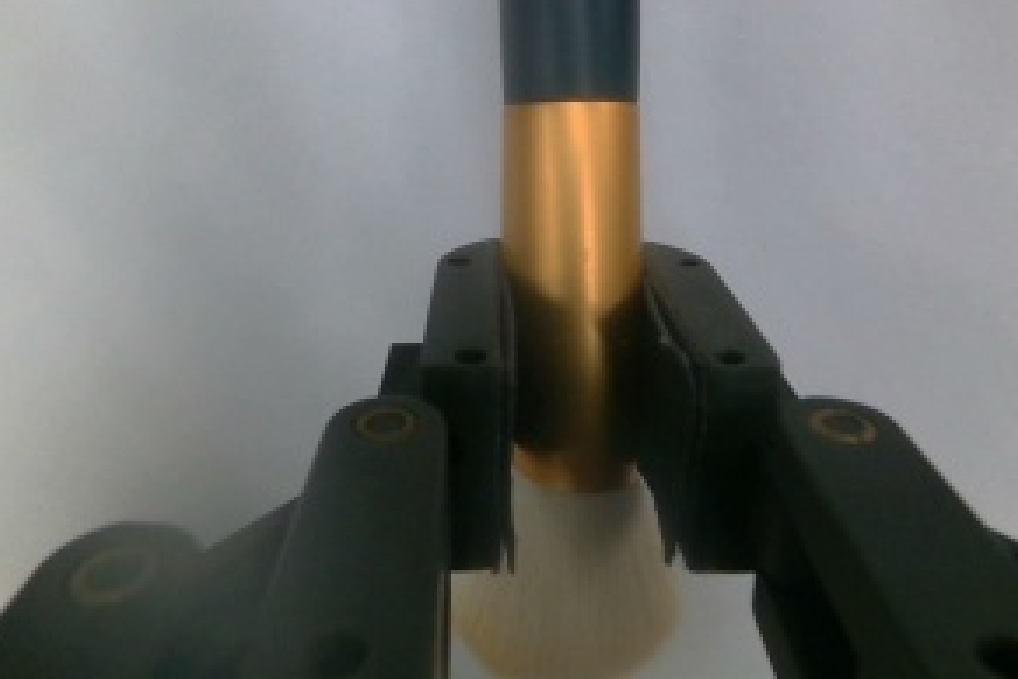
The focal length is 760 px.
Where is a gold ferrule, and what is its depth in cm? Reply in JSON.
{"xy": [568, 232], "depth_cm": 7.7}
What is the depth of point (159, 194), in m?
0.141
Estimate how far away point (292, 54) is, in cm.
13.9
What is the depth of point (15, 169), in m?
0.141
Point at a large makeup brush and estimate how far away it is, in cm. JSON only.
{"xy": [568, 617], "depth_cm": 7.7}
